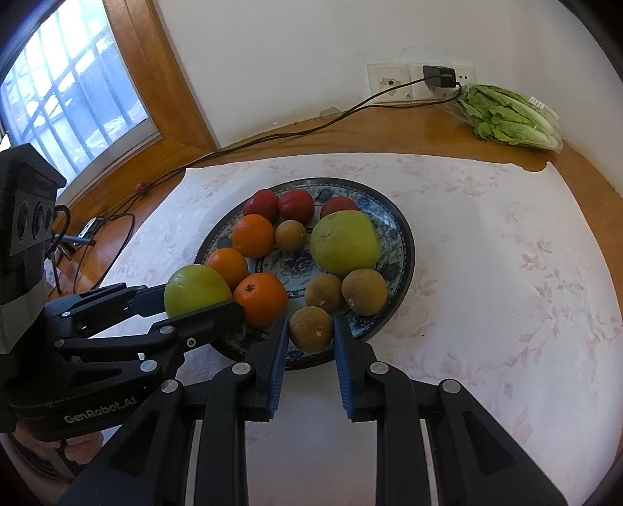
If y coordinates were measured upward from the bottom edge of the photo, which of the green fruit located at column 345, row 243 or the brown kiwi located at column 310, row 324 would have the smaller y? the brown kiwi
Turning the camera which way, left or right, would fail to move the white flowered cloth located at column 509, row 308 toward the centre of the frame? left
